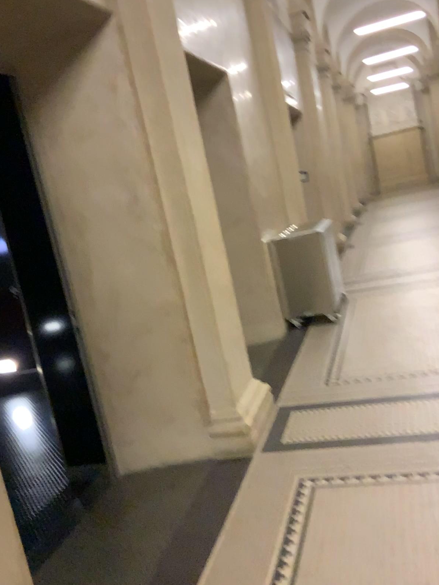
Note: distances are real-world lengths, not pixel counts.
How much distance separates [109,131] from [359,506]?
244 cm

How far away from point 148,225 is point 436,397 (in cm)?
221

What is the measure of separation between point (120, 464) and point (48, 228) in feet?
5.12

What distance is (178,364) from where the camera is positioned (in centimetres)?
367

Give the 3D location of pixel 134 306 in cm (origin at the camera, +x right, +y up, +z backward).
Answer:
(-52, -8, -360)

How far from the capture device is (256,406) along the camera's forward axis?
3.93m

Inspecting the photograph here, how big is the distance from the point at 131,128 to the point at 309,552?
2431mm

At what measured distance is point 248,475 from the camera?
11.2 ft

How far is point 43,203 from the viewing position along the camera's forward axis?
3.48 m

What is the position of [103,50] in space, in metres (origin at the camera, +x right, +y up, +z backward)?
(-0.67, 1.40, -3.35)

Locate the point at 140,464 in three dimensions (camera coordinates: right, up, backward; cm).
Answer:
(-51, -109, -377)

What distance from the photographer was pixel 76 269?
356 cm

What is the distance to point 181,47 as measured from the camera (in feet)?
14.9

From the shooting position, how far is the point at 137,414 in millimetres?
3727

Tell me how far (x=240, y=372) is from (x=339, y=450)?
806 millimetres

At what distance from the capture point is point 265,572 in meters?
2.55

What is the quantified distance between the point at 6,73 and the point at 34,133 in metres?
0.37

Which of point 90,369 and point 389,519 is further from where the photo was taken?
point 90,369

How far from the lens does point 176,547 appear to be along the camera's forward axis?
285 centimetres
